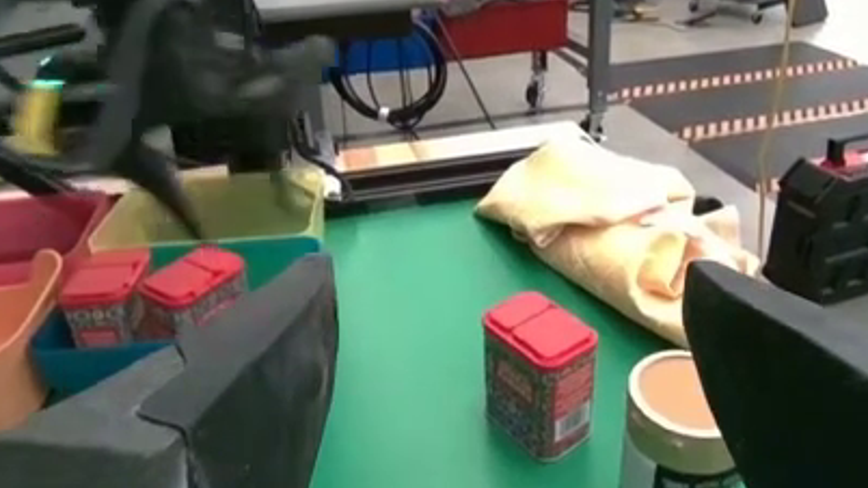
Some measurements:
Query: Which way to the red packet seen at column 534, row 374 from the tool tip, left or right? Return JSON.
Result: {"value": "right"}
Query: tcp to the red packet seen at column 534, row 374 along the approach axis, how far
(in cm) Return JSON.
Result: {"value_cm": 25}
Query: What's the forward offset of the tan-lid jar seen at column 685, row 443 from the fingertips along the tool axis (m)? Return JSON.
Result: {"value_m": 0.15}
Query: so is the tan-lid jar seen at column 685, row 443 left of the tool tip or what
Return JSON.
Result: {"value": false}
